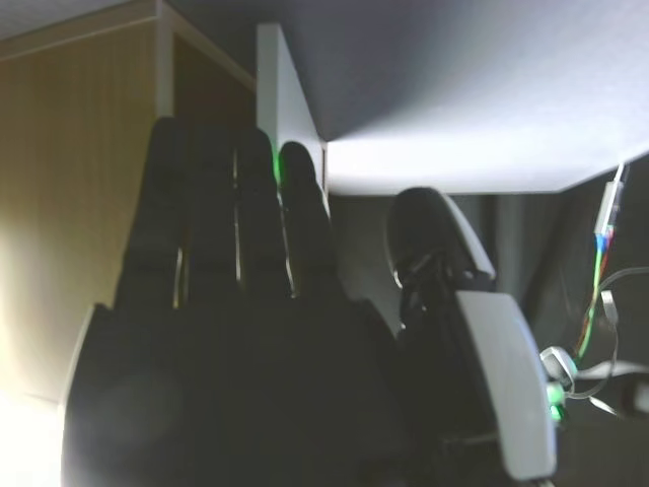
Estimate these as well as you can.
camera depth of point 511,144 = 44.4 cm
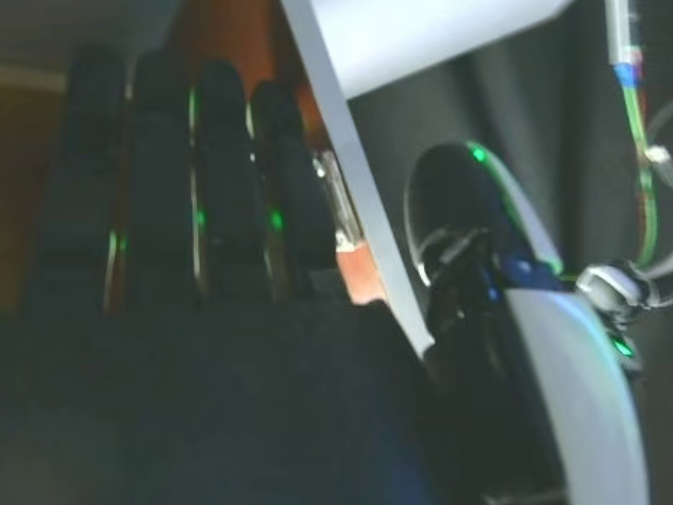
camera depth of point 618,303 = 33.6 cm
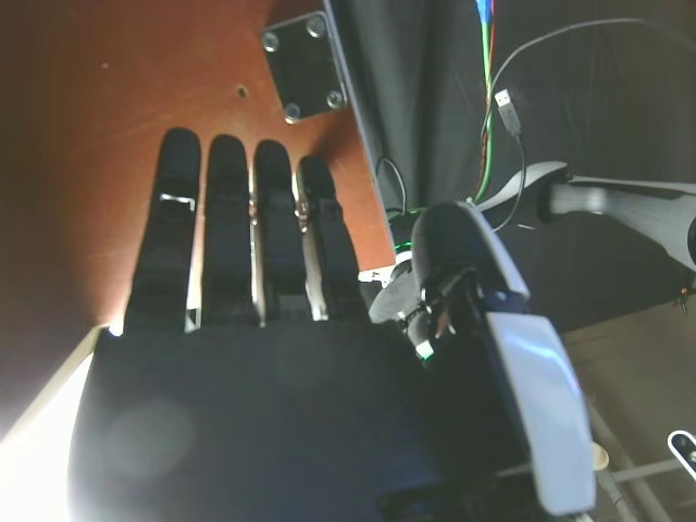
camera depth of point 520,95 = 68.6 cm
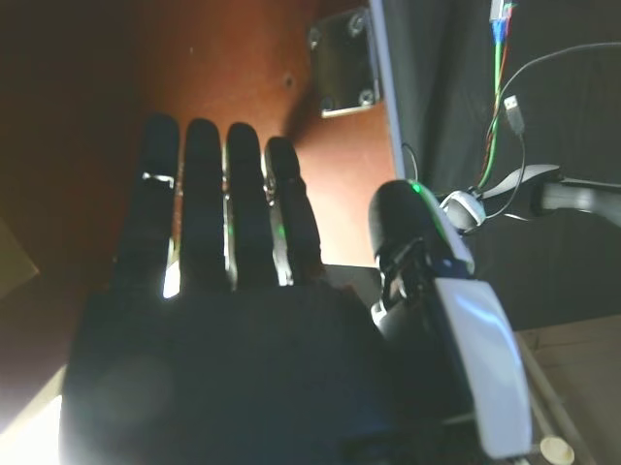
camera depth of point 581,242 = 85.8 cm
